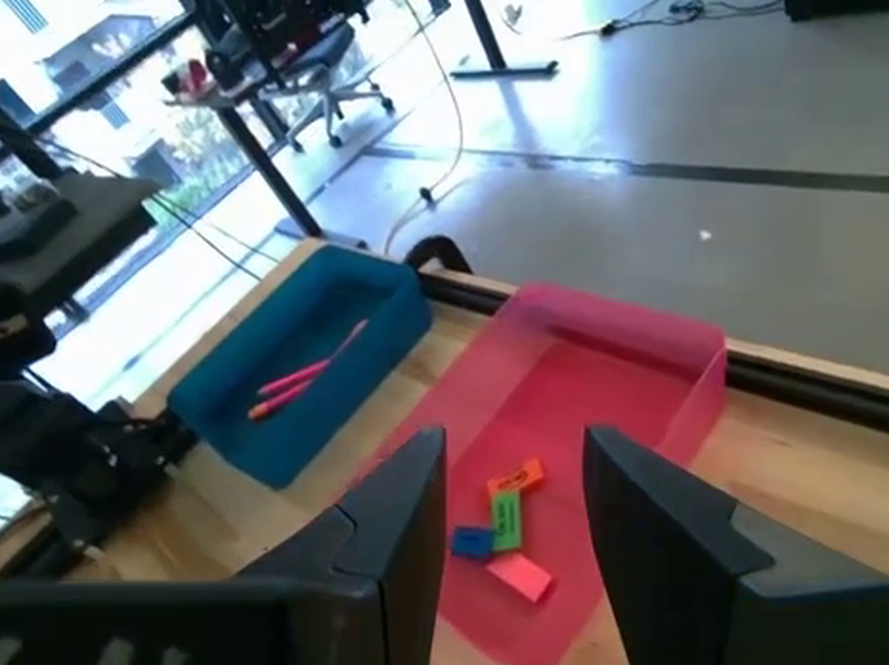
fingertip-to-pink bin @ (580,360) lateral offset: right 9.0 cm
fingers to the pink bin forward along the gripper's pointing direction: 40.8 cm
